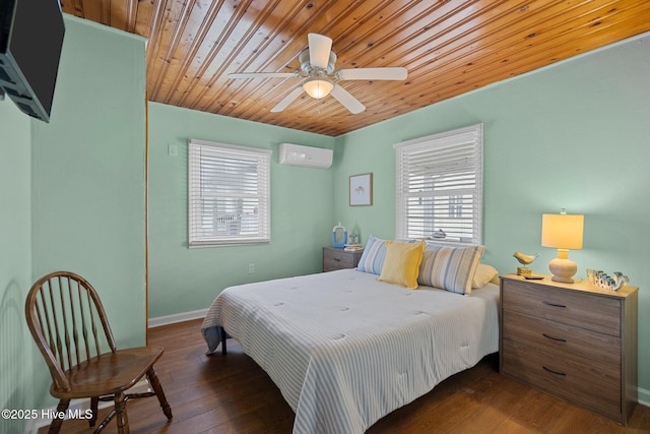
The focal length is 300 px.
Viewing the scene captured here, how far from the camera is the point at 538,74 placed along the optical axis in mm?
2541

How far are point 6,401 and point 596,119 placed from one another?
12.6 feet

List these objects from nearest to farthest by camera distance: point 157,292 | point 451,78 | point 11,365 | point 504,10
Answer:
point 11,365 → point 504,10 → point 451,78 → point 157,292

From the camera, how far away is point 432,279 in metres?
2.65

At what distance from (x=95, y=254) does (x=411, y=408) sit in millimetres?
2285

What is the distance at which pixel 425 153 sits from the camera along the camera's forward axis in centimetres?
349

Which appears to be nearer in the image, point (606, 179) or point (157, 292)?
point (606, 179)

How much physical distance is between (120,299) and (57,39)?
5.08ft

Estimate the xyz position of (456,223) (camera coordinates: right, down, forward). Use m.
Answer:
(1.41, 0.07, 3.19)

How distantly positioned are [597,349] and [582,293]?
13.7 inches

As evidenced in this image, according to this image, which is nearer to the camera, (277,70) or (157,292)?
(277,70)

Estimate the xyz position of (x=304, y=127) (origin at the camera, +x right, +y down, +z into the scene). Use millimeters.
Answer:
(-296, -1271, 4246)

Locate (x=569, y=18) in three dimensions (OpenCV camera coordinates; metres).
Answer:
(1.51, -1.23, 1.85)

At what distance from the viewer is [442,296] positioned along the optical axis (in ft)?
7.76

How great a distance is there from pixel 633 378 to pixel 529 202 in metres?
1.38

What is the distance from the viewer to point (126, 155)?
205 cm

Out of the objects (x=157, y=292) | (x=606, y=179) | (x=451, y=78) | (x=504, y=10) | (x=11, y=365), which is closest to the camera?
(x=11, y=365)

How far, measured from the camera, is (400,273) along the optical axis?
2.72 meters

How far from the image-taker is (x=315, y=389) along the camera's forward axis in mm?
1428

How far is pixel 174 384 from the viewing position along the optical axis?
7.22 ft

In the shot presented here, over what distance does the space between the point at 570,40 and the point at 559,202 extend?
1.19 meters

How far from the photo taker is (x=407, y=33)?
201 centimetres

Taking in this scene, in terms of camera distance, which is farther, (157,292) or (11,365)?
(157,292)
